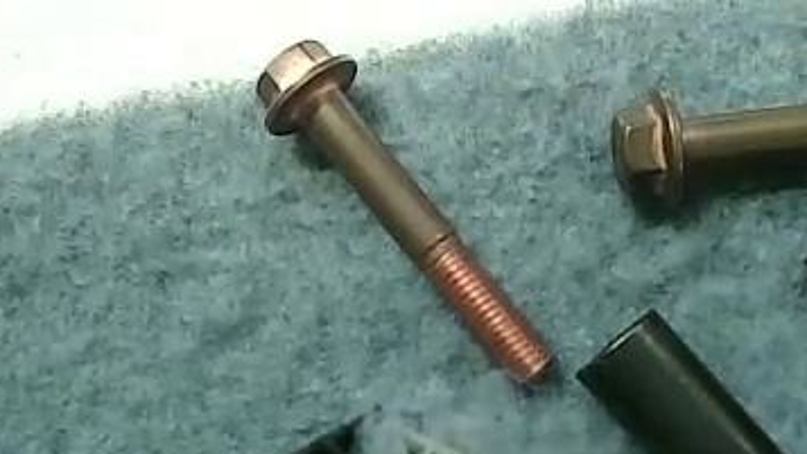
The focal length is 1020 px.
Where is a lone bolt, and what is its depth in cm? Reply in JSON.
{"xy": [408, 211], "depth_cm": 18.5}
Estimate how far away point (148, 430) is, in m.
0.196
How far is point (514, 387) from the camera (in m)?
0.187
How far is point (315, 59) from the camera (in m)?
0.187
